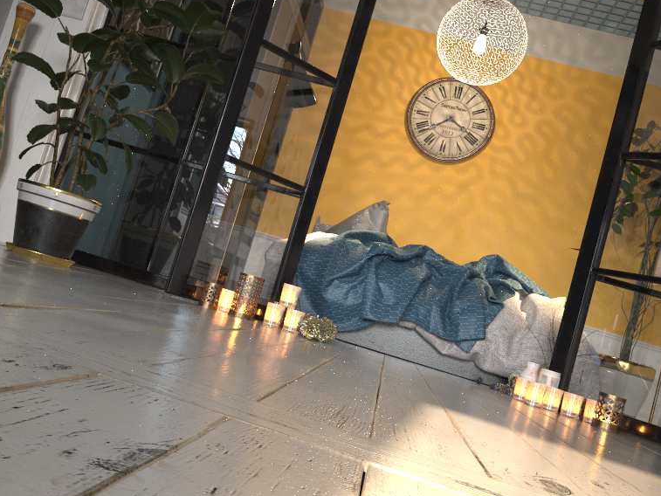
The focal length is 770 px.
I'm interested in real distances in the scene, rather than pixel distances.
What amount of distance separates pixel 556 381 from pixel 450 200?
309 cm

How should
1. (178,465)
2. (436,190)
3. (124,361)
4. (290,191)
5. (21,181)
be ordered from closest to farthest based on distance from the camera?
(178,465), (124,361), (21,181), (290,191), (436,190)

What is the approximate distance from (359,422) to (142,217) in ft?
9.45

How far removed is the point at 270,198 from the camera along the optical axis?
11.8 ft

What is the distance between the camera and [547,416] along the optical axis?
286 centimetres

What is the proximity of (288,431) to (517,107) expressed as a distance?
5925mm

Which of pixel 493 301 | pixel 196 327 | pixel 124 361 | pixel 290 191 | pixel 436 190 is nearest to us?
pixel 124 361

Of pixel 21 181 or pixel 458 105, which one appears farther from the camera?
pixel 458 105

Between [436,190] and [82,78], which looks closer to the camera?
[82,78]

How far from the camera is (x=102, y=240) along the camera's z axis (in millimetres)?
3832

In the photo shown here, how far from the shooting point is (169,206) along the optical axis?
382cm

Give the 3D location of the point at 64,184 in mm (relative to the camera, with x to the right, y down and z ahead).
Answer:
(-1361, -323, 3876)

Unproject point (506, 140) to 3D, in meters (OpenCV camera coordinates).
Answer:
(1.45, -0.89, 6.40)

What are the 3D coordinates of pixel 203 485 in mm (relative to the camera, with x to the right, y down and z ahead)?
(-91, 169, 555)

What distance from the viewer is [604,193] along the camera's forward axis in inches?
143

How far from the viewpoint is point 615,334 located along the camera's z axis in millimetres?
3441

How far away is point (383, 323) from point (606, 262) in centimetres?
119

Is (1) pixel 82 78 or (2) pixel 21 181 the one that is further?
(1) pixel 82 78

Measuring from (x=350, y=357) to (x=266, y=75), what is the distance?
4.63 feet

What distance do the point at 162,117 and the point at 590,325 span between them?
83.5 inches

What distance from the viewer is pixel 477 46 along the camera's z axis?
5298 mm

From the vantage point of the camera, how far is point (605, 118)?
6.36m

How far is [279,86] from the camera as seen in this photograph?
3.55 meters
